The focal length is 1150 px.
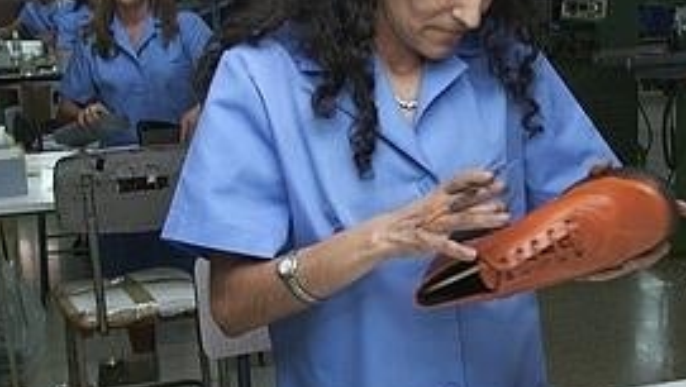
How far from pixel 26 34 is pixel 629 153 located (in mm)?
4971

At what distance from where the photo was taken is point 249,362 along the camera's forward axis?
3.08m

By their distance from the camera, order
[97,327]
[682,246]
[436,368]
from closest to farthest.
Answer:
1. [436,368]
2. [97,327]
3. [682,246]

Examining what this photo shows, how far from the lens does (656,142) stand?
8.41 meters

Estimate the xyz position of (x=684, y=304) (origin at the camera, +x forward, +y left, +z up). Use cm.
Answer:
(463, -141, -46)

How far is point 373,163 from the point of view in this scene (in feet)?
4.53

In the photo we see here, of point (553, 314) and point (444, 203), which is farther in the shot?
point (553, 314)

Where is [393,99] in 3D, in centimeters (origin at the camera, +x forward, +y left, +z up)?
(141, -6, 11)

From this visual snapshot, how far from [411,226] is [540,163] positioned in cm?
35

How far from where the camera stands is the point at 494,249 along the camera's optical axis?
1.27 m

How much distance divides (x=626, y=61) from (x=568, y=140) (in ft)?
14.9

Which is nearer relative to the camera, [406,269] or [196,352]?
[406,269]

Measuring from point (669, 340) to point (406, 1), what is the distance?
318 centimetres

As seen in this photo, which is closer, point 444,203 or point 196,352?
point 444,203

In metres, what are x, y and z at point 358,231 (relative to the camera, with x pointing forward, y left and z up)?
(1.24, -0.02, -0.04)

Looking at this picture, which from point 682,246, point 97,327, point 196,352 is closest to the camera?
point 97,327

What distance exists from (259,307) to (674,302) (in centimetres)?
364

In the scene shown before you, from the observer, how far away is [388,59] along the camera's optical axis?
4.69 feet

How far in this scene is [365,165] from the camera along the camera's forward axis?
54.2 inches

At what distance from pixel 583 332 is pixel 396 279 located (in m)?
3.12

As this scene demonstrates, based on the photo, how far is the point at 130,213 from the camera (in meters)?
3.20

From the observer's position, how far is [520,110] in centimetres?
146

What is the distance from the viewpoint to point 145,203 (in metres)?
3.21
